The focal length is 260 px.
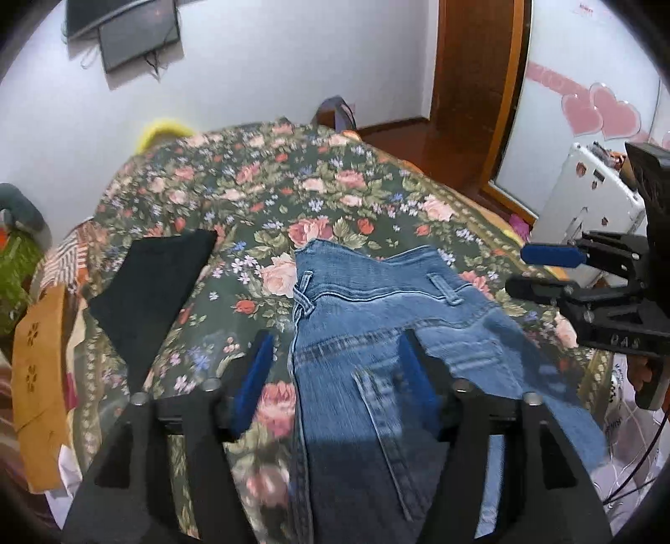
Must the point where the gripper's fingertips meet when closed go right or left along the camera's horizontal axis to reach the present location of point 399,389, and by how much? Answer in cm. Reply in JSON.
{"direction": "right", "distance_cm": 3.9}

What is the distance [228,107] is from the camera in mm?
1125

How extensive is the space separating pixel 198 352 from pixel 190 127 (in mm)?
1373

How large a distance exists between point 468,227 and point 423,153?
1.556m

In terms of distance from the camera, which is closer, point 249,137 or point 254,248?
point 254,248

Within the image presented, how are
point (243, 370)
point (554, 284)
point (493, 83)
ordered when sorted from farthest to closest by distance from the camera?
point (493, 83), point (554, 284), point (243, 370)

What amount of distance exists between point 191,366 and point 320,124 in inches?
38.43

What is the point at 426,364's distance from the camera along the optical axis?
0.090 metres

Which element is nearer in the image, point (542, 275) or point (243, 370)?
point (243, 370)

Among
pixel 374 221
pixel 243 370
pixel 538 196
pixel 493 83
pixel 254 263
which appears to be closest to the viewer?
pixel 243 370

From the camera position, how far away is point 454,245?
34.0 cm

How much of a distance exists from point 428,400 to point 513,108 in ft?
4.657

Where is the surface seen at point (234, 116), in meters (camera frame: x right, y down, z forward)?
(-0.573, -0.866, 1.187)

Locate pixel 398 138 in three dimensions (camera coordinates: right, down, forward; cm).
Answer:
(49.5, -103.3, 179.4)

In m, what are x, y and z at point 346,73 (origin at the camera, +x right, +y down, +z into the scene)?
(0.074, -1.328, 1.360)

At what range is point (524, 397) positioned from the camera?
2.48 inches

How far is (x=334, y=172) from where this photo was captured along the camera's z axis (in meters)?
0.447

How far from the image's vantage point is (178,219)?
17.27 inches

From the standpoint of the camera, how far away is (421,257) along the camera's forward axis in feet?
0.855

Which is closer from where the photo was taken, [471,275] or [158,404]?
[158,404]

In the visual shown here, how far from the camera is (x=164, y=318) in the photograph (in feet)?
0.902

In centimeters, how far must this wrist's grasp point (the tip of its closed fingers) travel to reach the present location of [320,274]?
10.2

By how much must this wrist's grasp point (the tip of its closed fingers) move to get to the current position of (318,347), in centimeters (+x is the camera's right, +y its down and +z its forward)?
(-1.1, 1.9, 4.3)

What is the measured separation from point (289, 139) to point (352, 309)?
0.489m

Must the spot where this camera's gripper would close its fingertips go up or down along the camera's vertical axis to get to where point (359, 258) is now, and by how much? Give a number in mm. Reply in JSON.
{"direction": "up", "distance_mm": 46}

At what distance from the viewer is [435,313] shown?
0.198m

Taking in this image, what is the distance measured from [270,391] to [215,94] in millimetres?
1457
